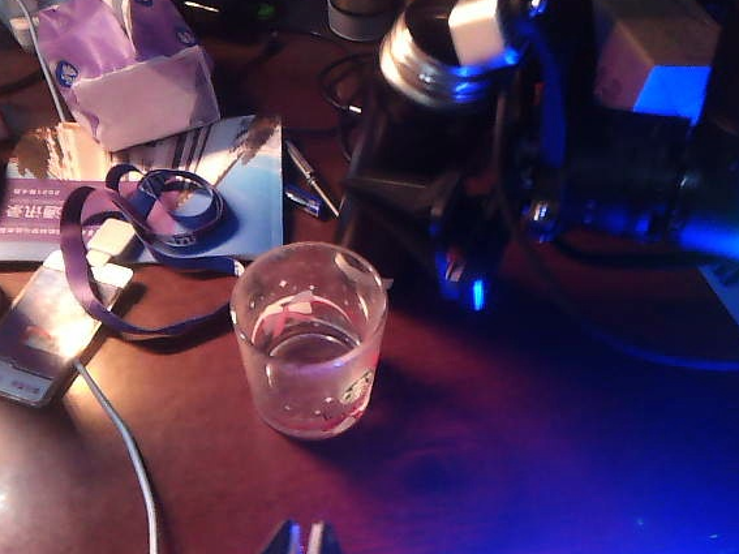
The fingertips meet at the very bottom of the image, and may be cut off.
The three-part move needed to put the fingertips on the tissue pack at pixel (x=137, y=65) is 16 centimetres to the left, 2 centimetres up and 38 centimetres forward.
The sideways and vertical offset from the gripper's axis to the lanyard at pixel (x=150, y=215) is 15 centimetres to the left and 8 centimetres down.
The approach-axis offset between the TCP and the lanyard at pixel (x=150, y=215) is 33 centimetres.
